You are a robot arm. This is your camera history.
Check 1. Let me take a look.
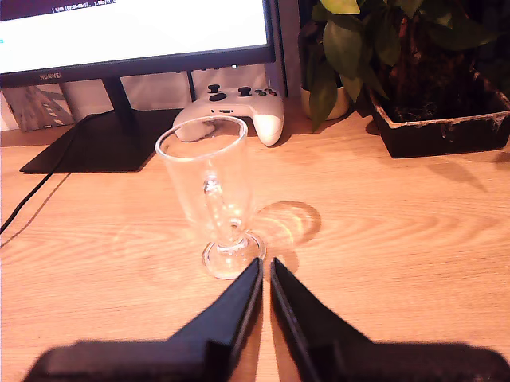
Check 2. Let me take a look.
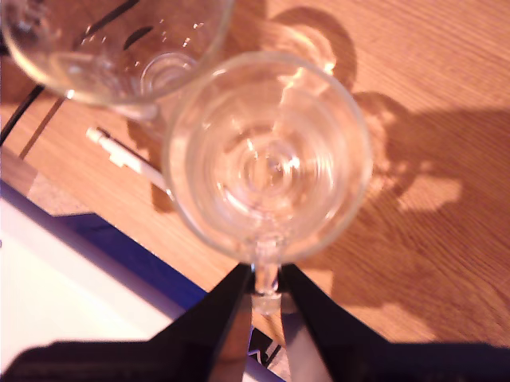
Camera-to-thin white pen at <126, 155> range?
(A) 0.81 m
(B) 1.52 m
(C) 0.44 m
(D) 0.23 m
(D)
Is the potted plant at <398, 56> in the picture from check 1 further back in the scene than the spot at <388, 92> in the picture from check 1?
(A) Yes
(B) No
(B)
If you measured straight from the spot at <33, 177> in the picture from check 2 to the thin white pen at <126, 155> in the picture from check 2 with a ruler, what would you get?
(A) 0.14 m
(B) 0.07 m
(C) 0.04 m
(B)
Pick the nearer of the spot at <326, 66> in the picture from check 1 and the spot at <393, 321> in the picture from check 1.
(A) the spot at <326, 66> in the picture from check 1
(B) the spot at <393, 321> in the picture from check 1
(B)
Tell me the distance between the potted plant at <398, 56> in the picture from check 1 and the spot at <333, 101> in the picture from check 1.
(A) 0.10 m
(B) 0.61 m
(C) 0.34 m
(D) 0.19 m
(A)
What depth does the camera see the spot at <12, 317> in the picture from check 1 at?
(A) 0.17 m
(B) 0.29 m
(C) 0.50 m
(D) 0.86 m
(B)
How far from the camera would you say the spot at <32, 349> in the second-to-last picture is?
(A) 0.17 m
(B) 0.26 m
(B)
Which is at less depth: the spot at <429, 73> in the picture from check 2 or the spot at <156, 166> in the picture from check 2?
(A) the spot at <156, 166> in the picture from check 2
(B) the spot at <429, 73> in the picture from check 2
(B)
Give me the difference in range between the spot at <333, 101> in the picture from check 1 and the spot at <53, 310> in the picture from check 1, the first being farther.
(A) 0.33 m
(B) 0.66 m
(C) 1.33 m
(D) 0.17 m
(D)
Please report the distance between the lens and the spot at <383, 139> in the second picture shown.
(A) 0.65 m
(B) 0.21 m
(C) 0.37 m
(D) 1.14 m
(B)
